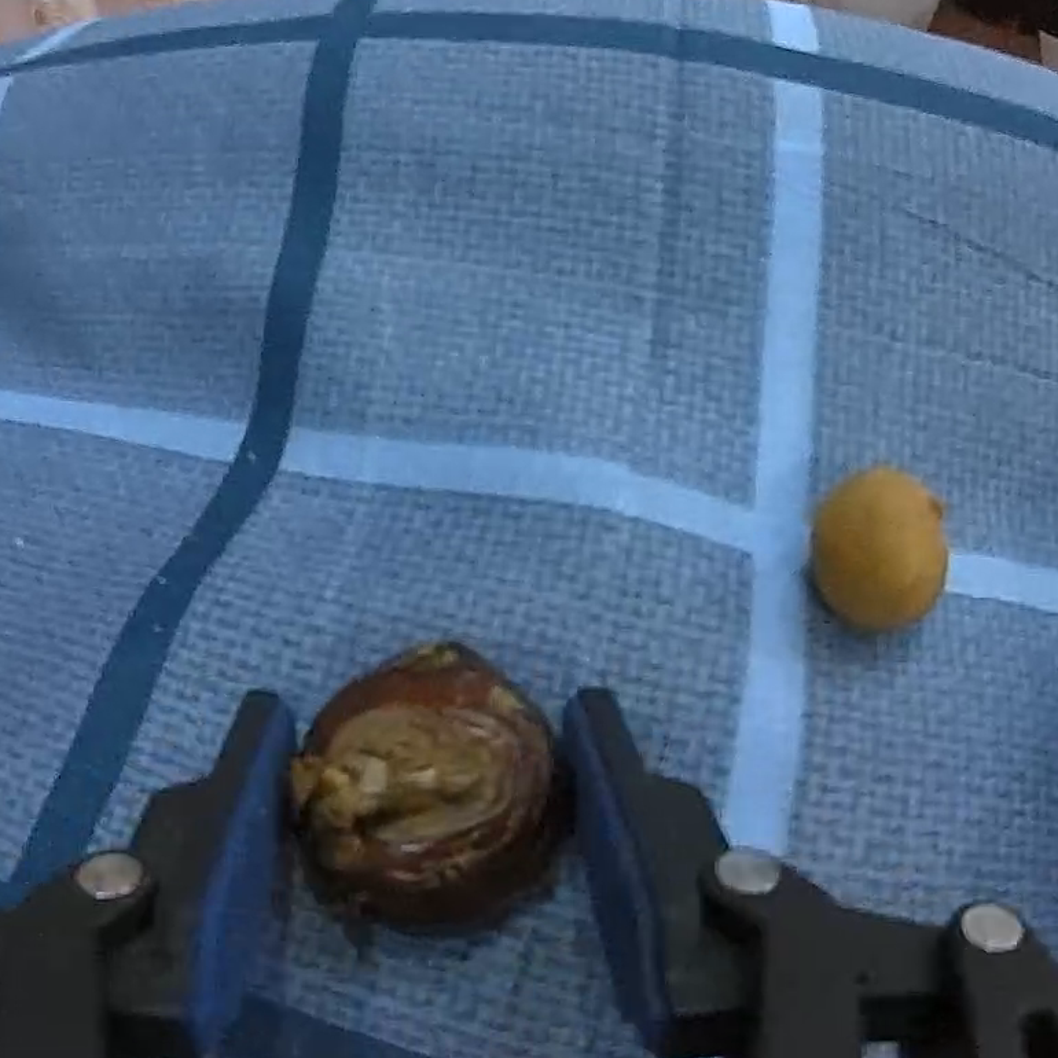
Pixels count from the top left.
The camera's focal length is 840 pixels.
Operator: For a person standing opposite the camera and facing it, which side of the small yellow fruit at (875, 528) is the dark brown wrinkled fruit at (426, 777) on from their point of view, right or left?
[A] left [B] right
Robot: B
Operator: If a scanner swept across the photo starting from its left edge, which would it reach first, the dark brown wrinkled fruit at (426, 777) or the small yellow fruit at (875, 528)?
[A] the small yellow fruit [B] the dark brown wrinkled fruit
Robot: B
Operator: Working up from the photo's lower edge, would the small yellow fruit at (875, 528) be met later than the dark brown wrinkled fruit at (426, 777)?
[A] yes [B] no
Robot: A
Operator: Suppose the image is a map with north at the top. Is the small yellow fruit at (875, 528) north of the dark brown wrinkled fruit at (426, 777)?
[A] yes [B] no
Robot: A
